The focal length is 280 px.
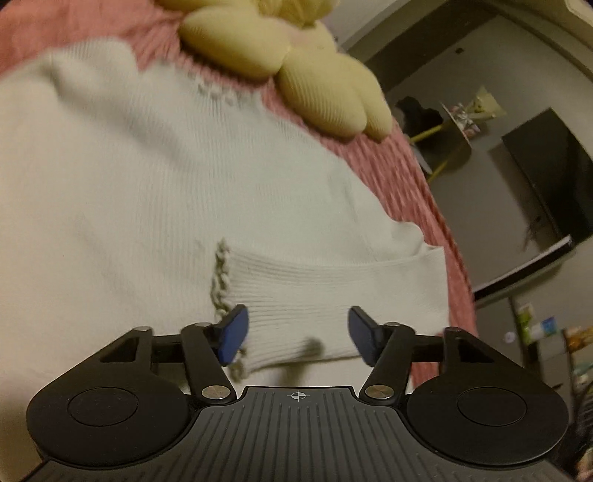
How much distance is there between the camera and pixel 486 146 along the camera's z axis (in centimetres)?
171.4

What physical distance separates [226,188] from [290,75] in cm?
23.0

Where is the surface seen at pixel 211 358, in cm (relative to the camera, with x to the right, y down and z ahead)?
(-2.6, 3.5, 7.7)

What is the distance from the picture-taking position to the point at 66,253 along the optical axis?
101 millimetres

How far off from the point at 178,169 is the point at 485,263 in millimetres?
1950

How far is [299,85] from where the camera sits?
32.2cm

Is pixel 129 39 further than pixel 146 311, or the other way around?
pixel 129 39

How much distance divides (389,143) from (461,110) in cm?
163.4

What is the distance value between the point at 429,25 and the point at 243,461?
3994 millimetres

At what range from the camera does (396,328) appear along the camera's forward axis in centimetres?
10.0

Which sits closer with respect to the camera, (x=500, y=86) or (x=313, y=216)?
(x=313, y=216)

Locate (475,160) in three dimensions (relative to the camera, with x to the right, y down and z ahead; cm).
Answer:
(139.0, -66.1, 177.6)

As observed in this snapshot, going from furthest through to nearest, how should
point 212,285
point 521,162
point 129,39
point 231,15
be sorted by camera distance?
point 521,162 > point 231,15 > point 129,39 > point 212,285

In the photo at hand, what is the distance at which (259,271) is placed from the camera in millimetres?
181

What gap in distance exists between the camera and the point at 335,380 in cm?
17.9

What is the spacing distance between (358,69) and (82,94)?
53.5 centimetres

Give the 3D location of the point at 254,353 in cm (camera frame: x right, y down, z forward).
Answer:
(-2.5, 6.2, 15.1)

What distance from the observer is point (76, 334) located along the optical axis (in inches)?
3.56

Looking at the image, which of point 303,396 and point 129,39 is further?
point 129,39

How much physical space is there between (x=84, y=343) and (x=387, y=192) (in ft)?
1.31

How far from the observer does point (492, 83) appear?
1698mm

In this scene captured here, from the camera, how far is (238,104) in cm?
25.6

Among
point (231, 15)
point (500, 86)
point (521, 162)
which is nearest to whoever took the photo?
point (231, 15)
